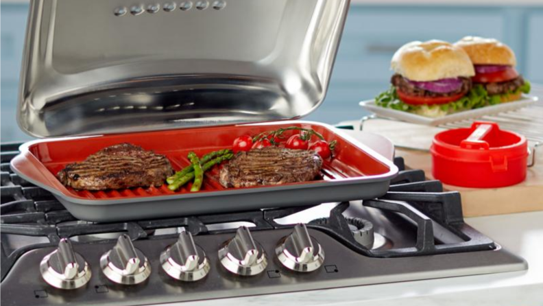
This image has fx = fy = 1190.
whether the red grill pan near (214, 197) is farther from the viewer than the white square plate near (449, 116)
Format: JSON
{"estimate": false}
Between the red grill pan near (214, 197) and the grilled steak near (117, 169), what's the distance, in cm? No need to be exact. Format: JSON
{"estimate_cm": 14}
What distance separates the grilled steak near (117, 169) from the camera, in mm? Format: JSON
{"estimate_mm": 1286}
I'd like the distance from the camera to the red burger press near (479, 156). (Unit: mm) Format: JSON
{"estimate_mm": 1339}
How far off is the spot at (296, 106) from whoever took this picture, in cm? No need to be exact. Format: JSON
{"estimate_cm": 136}
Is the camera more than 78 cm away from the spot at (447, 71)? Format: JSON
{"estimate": true}
